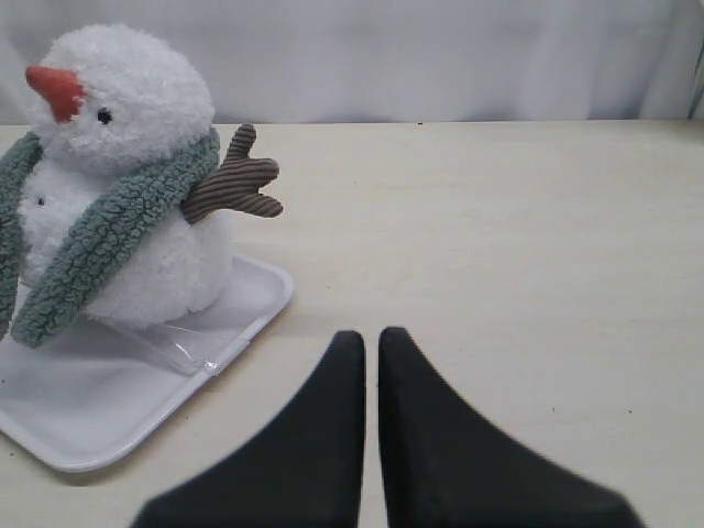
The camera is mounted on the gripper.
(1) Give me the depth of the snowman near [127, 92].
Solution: Approximately 31.5 centimetres.
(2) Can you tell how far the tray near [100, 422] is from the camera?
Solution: Approximately 32.3 centimetres.
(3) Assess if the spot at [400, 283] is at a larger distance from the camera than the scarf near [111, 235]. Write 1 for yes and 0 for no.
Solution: 1
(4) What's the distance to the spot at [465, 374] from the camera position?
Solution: Approximately 36.0 centimetres.
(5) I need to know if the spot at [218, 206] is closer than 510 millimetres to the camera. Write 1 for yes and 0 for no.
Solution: 1
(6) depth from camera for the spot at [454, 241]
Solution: Approximately 48.9 centimetres.
